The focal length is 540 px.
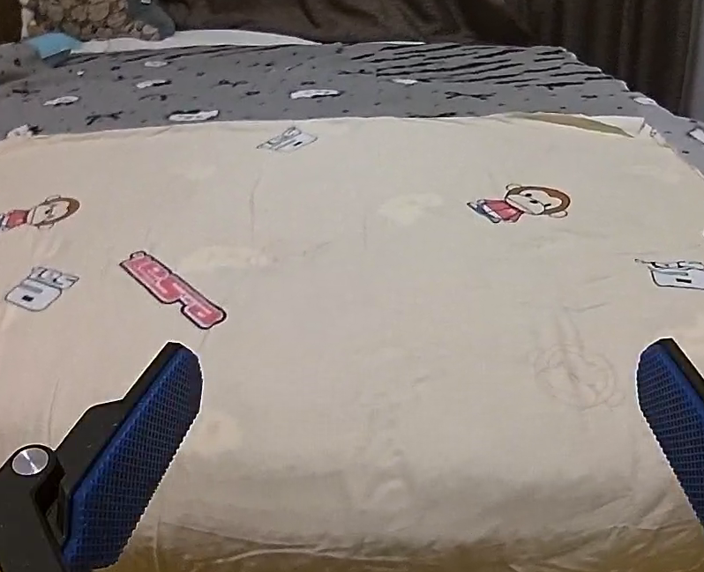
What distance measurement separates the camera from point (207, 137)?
30.17 inches

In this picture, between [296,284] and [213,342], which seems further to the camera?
[296,284]

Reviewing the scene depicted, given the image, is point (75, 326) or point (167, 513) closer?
point (167, 513)

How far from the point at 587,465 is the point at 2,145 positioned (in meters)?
0.94

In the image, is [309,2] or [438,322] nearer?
[438,322]

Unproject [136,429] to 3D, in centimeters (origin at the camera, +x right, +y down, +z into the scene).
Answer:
(-3.8, 2.6, 8.9)

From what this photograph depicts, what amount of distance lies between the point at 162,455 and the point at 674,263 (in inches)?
19.19

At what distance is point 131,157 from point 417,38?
1.17 meters

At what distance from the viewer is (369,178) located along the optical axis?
63.3cm

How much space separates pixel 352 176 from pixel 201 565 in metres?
0.46

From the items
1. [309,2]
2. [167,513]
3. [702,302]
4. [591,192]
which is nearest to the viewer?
[167,513]

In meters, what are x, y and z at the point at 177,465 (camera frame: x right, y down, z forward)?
(-0.110, 0.115, 0.318)

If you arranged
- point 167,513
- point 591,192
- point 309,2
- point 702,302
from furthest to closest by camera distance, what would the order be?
point 309,2, point 591,192, point 702,302, point 167,513

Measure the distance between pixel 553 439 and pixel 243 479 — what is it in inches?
7.41

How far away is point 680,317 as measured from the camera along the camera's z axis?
0.38m

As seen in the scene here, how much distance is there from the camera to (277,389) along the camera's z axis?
1.177 ft

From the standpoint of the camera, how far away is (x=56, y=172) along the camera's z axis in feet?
2.28

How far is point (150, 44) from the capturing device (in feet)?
5.16

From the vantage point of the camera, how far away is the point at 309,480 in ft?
1.02

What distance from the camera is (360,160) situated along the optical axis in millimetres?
679

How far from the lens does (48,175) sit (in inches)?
27.00

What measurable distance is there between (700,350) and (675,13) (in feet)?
5.78

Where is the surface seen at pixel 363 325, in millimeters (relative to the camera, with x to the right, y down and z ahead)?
(8, 30, 411)
